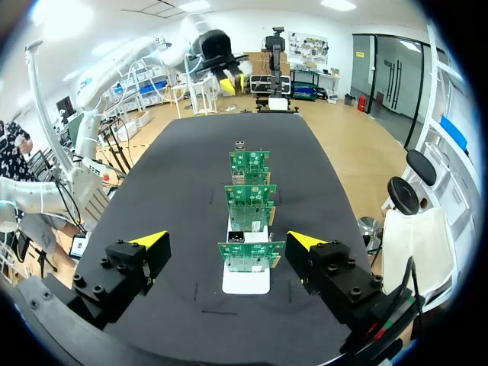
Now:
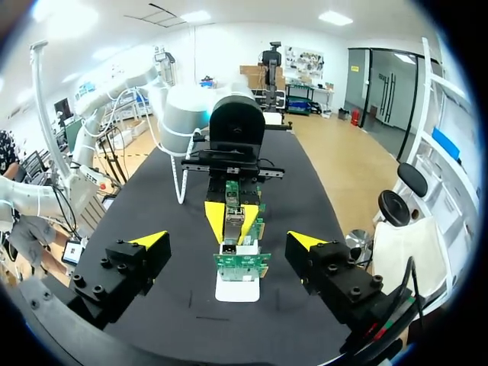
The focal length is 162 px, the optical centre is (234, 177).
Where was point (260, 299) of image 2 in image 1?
[270, 291]
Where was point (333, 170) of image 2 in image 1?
[341, 155]
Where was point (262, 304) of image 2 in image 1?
[272, 297]
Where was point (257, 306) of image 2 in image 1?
[266, 299]
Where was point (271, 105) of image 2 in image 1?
[276, 90]
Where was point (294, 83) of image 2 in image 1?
[299, 68]
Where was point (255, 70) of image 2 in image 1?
[258, 56]
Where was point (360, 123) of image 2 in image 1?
[366, 109]
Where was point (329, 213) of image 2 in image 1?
[342, 197]
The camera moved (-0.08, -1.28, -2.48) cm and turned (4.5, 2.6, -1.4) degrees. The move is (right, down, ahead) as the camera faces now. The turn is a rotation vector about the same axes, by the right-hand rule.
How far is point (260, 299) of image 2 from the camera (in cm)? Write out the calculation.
Match in image 1: (270, 291)
Lens distortion: too large to triangulate
Estimated depth ≈ 22.5 cm
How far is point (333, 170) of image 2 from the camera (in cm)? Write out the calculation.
Match in image 1: (341, 155)
Lens distortion: too large to triangulate
Estimated depth ≈ 174.3 cm
